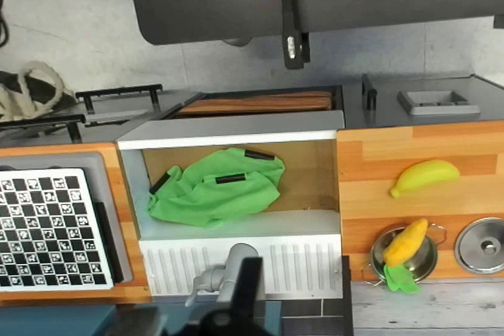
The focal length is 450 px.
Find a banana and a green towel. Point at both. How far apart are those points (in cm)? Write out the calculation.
Banana: pixel (433, 171), depth ≈ 60.7 cm
Green towel: pixel (198, 200), depth ≈ 76.4 cm
Offset across the image ≈ 35.7 cm
Depth offset = 76.4 - 60.7 = 15.7 cm
Distance = sqrt(offset across the image^2 + depth offset^2) = sqrt(35.7^2 + 15.7^2) = 39.0 cm
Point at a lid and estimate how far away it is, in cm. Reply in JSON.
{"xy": [488, 244], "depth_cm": 66.0}
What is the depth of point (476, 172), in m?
0.616
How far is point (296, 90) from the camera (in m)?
1.077
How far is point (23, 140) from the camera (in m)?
0.736
